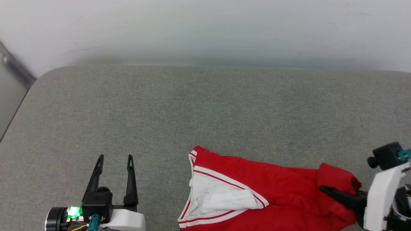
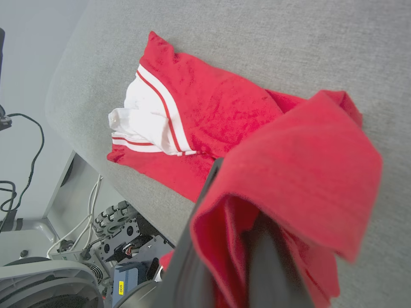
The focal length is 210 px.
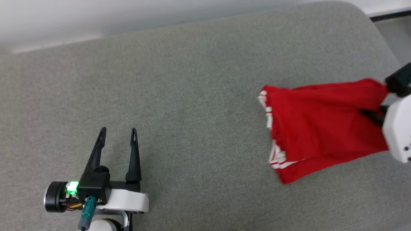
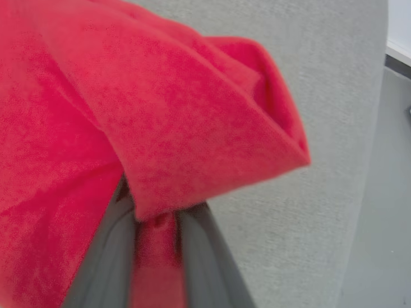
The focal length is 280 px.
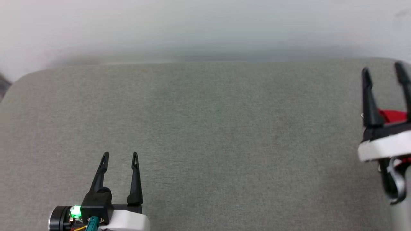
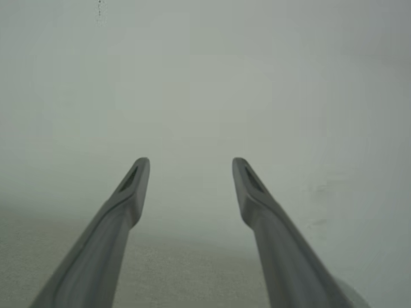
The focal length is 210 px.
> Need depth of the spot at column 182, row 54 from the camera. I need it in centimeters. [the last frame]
About 53.3cm.
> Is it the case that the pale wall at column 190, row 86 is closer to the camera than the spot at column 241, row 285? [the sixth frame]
nope
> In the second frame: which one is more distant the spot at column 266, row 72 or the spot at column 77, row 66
The spot at column 77, row 66 is further away.
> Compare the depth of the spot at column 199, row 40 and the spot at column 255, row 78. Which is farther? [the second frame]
I think the spot at column 199, row 40.
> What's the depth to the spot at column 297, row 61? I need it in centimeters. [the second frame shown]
The spot at column 297, row 61 sits about 19.0cm away.
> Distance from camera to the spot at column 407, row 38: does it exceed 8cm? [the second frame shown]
yep
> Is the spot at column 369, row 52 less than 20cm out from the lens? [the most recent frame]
nope
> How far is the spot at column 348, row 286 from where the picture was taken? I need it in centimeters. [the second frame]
14.5cm or so.
